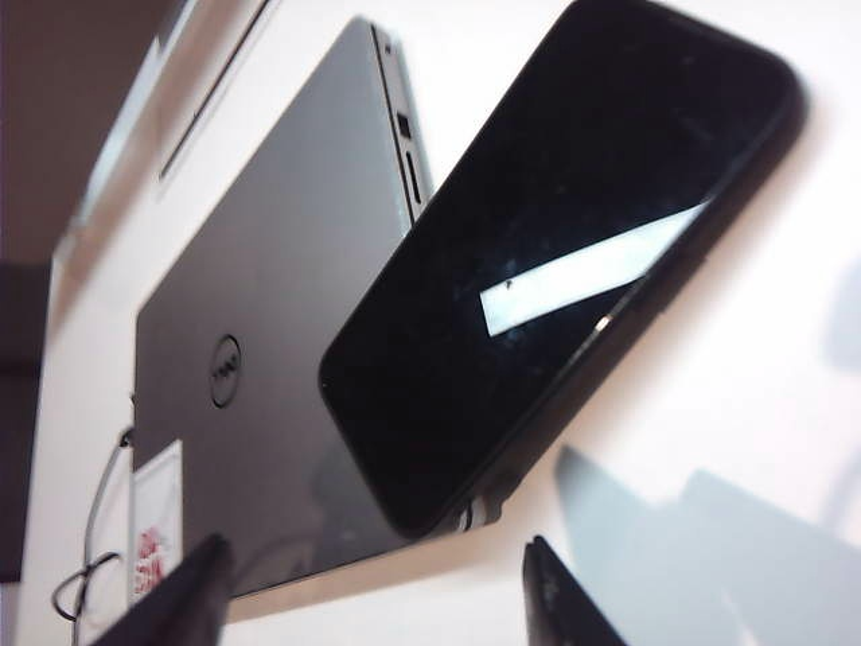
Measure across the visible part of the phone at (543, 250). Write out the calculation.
Real size: about 16.2 cm
Edge pixels: (367, 479), (714, 29)
Apparent size = sqrt((714 - 367)^2 + (479 - 29)^2) = 568 px
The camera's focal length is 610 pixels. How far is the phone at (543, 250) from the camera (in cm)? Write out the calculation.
Distance from the camera = focal length * real size / apparent size = 610 * 16.2 / 568 = 17.4 cm
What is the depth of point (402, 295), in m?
0.21
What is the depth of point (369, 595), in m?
0.24
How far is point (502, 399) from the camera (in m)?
0.17
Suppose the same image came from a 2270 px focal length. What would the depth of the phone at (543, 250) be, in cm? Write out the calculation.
Distance from the camera = focal length * real size / apparent size = 2270 * 16.2 / 568 = 64.7 cm
